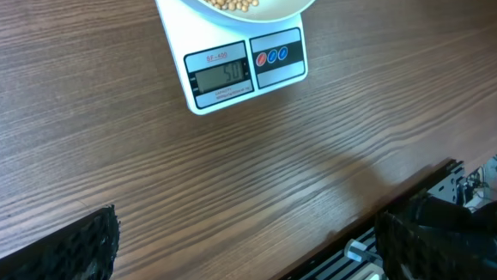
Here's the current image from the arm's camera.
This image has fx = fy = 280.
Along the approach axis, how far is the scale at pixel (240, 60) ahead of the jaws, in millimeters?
Around 222 millimeters.
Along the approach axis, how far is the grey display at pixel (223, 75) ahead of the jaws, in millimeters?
Around 210 millimeters.
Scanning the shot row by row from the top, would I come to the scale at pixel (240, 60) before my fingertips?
Yes.
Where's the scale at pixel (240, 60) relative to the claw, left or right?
Left.
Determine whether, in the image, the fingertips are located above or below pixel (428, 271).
Above.
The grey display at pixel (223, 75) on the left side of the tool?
Yes.
